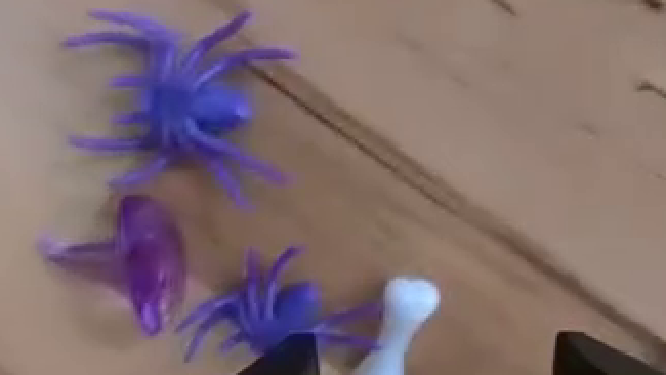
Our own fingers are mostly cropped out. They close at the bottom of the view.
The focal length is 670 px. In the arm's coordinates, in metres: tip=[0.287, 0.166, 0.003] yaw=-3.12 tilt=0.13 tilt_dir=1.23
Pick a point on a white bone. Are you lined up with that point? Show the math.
White bone: at (398, 337)
Spot straight below the gripper: (445, 324)
Offset right in the picture ~ -0.009 m
Offset up in the picture ~ -0.002 m
Picture right, in the arm's axes = (cos(yaw), sin(yaw)) = (cos(-3.12), sin(-3.12)) = (-1.000, -0.022)
Picture up, in the arm's axes = (-sin(yaw), cos(yaw)) = (0.022, -1.000)
Move = offset right * picture right + offset up * picture up = -0.009 * (-1.000, -0.022) + (-0.002) * (0.022, -1.000) = (0.009, 0.002) m
New position = tip + move = (0.287, 0.166) + (0.009, 0.002) = (0.296, 0.168) m
Length of the move = sqrt(0.009**2 + 0.002**2) = 0.009 m
Lined up (within 0.02 m)? 0.009 < 0.02, so yes
